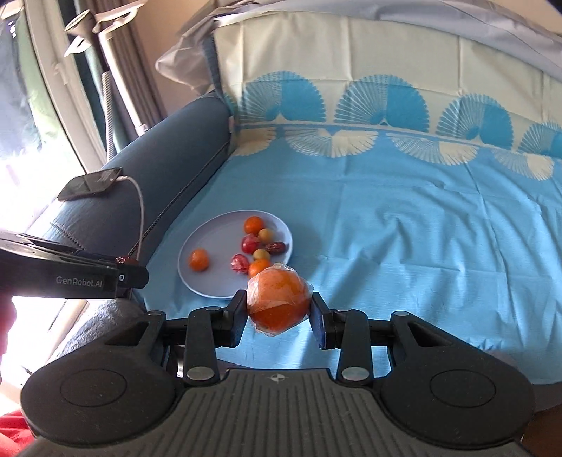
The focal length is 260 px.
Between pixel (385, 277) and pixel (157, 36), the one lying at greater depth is pixel (157, 36).
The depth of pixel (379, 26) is fifty centimetres.
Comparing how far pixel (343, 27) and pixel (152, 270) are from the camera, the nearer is pixel (152, 270).
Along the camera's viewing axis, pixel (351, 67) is sixty centimetres out.
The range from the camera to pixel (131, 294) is forty-two centimetres.
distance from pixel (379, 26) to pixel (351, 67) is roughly sixteen centimetres
